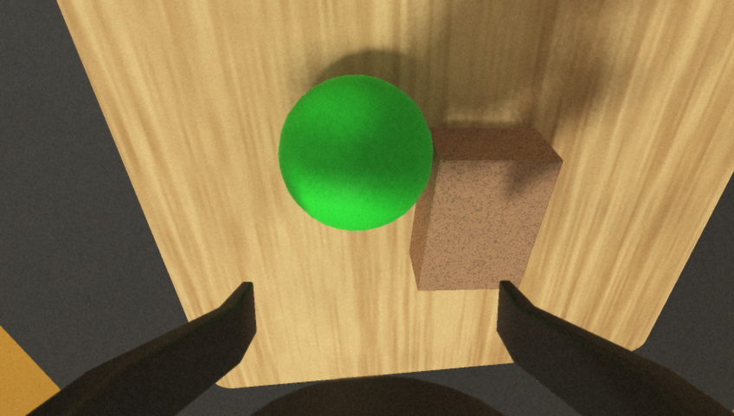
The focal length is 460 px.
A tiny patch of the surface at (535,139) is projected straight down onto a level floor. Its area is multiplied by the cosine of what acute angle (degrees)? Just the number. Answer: 90
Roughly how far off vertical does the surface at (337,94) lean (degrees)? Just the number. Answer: 14
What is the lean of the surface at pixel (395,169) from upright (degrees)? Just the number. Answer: 60
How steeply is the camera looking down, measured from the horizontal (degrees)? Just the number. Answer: 53
